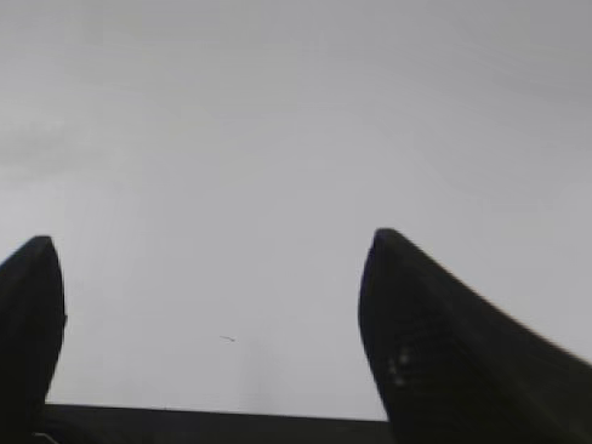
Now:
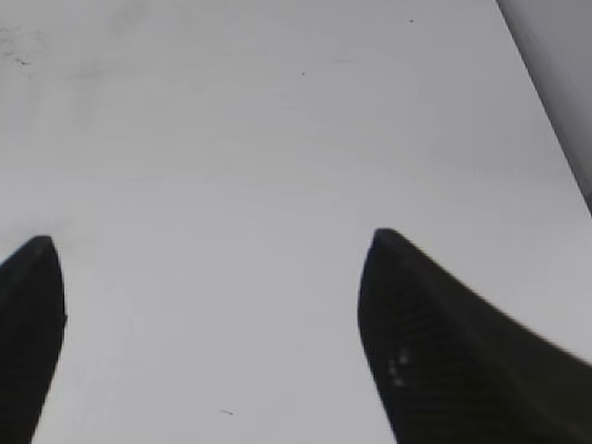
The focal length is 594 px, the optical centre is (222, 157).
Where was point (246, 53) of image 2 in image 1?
out of view
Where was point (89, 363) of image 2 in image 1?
[95, 282]
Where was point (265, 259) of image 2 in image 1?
[277, 181]
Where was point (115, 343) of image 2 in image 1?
[121, 264]
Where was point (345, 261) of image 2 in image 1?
[361, 187]
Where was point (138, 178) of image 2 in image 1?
[147, 85]
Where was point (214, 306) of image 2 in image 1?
[222, 229]
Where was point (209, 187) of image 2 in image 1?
[223, 98]
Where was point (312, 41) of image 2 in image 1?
out of view
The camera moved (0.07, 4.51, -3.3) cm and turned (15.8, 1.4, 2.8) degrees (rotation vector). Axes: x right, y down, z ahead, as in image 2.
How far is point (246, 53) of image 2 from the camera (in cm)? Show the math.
Same point in image 1: out of view, so can't triangulate
Depth by eye ≈ 47.0 cm
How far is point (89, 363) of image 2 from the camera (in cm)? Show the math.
Same point in image 1: (95, 282)
Lens distortion: small
Corrected for the turn = (95, 282) rotated by (-15.8, -1.4, -2.8) degrees = (76, 477)
Shift in y = 477 - 363 = 114 px
Pixels from centre = 477 - 157 = 320 px
Depth = (focal length × move down - pixels from centre × move ahead) / shift = (594 × 4.51 - 320 × (-3.3)) / 114 = (2678.94 - (-1056)) / 114 = 3734.94 / 114 = 32.8 cm
